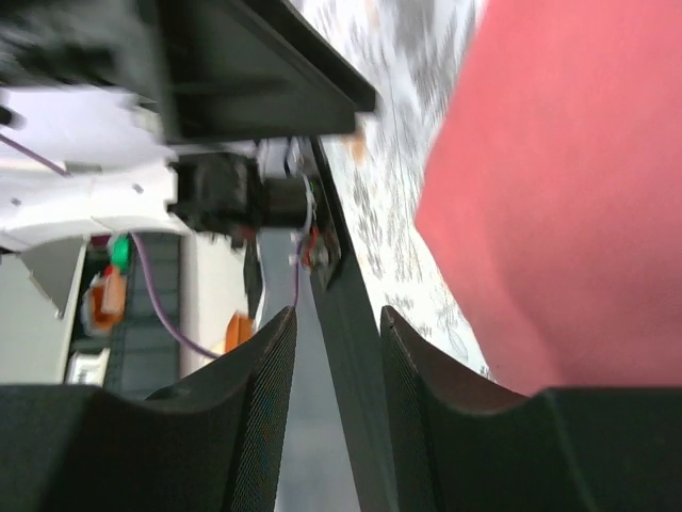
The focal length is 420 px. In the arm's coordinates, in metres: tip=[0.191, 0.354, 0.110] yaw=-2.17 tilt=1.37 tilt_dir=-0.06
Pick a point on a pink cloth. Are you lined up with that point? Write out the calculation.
Pink cloth: pixel (550, 212)
Where the gripper would land if lowered vertically: (484, 314)
Error right in the image ≈ 0.035 m
Error up in the image ≈ 0.035 m
Image right, in the arm's axes = (cos(yaw), sin(yaw)) = (cos(-2.17), sin(-2.17)) = (-0.564, -0.826)
Image up, in the arm's axes = (-sin(yaw), cos(yaw)) = (0.826, -0.564)
Move = error right * image right + error up * image up = 0.035 * (-0.564, -0.826) + 0.035 * (0.826, -0.564) = (0.009, -0.049) m
Target = tip + move = (0.191, 0.354) + (0.009, -0.049) = (0.200, 0.305) m
Length of the move = sqrt(0.009^2 + (-0.049)^2) = 0.050 m
Lined up (within 0.02 m)? 0.050 >= 0.02, so no
